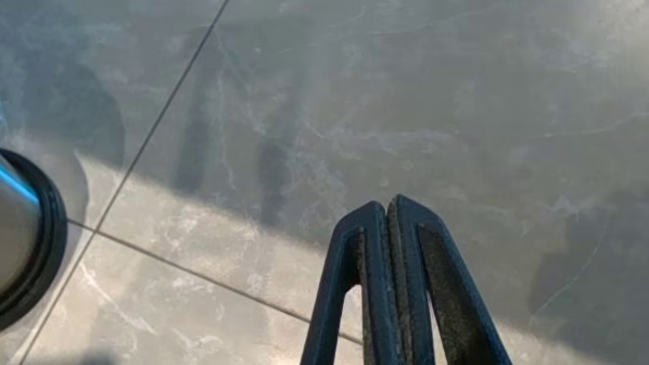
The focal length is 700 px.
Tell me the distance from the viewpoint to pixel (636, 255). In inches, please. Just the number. 26.1
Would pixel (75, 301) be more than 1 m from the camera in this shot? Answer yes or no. No.
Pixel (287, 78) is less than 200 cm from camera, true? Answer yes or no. Yes.
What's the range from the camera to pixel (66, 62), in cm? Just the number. 82.1
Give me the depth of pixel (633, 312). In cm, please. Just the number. 64.0
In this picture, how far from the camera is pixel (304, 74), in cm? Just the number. 78.6
